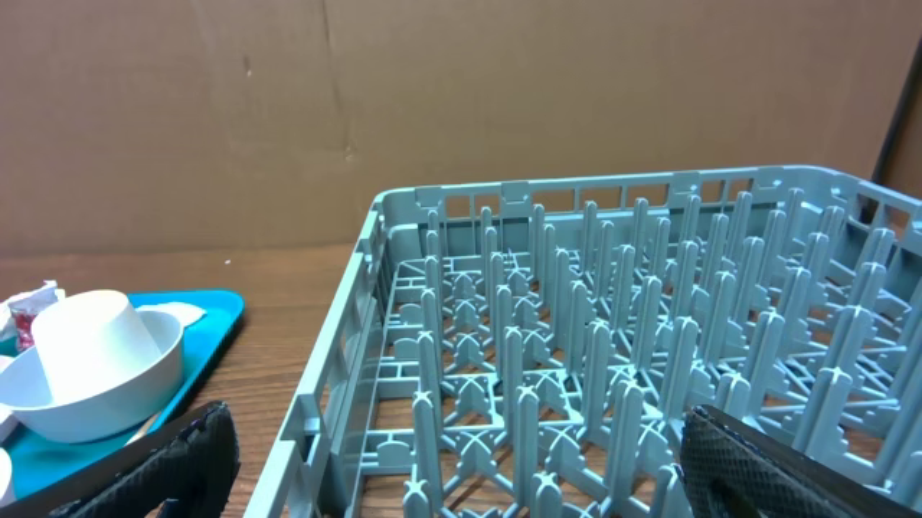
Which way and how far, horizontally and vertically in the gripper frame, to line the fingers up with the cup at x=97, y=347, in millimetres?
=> It's 256 mm left and 123 mm down.
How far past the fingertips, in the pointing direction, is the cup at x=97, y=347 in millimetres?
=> Roughly 198 mm ahead of the tips.
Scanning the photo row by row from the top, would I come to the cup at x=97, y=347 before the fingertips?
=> Yes.
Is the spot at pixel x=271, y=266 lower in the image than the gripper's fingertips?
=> No.
